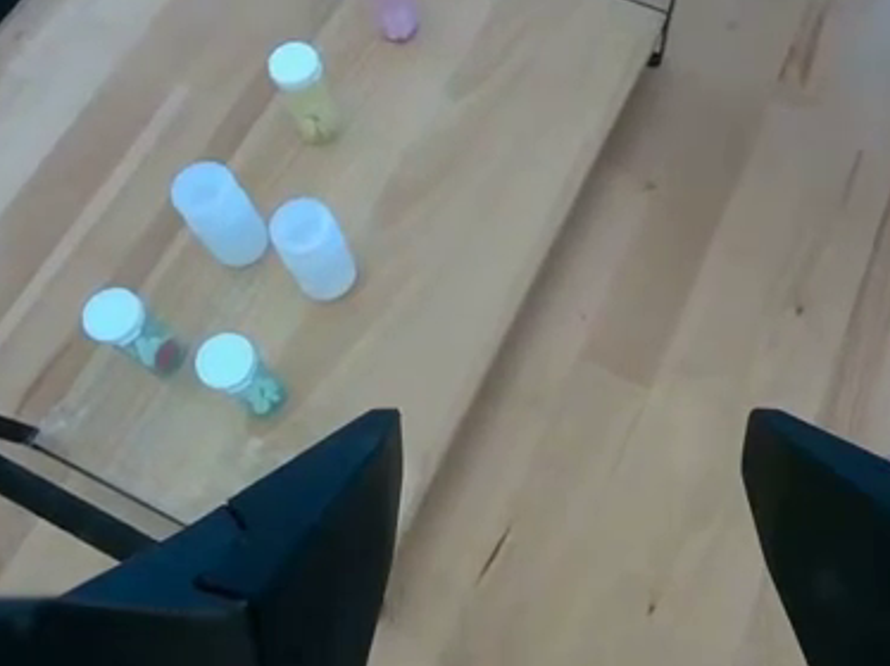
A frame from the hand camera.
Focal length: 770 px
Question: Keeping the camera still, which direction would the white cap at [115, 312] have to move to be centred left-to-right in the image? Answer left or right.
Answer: right

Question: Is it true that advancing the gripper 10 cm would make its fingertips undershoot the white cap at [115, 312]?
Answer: yes

